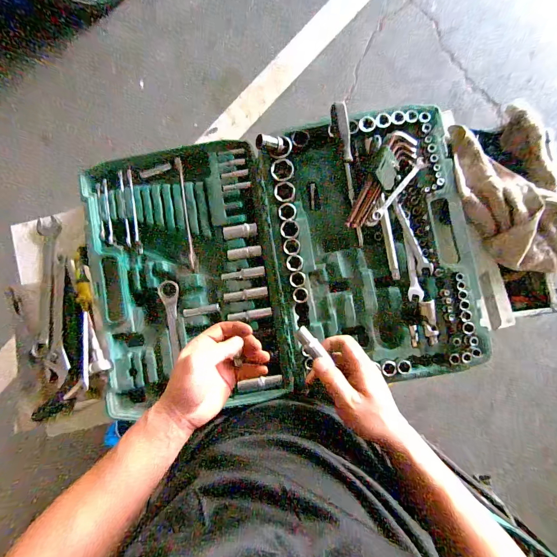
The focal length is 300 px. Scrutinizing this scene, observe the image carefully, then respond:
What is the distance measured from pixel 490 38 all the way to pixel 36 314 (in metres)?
1.864

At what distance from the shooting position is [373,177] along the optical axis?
0.473 metres

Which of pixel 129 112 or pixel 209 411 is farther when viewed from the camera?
pixel 129 112

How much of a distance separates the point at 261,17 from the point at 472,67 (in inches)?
37.74

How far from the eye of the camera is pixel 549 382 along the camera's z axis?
1.132 meters

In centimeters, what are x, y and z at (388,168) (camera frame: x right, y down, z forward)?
(17.3, -17.3, 47.2)

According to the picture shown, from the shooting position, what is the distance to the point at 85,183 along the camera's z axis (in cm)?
51.8

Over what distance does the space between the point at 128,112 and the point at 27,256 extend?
1.058m

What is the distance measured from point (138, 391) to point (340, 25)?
162.9 centimetres

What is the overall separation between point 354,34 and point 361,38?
3.6 centimetres

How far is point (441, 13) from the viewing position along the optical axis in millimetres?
1240

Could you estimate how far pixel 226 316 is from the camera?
1.661ft

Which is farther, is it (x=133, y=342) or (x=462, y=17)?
(x=462, y=17)

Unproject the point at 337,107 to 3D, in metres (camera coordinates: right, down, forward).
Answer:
(0.095, -0.273, 0.480)

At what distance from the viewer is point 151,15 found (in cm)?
129.2

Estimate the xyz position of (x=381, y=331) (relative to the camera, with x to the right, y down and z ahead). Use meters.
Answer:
(0.169, 0.086, 0.490)

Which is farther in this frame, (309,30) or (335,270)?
(309,30)

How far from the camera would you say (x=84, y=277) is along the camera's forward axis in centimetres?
49.8

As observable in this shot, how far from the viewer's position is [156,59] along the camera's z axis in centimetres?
131.8

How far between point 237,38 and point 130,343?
1.433 meters

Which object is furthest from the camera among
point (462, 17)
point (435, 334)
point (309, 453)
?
point (462, 17)

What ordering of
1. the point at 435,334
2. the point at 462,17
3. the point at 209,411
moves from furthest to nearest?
1. the point at 462,17
2. the point at 435,334
3. the point at 209,411

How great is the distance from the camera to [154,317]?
1.685ft
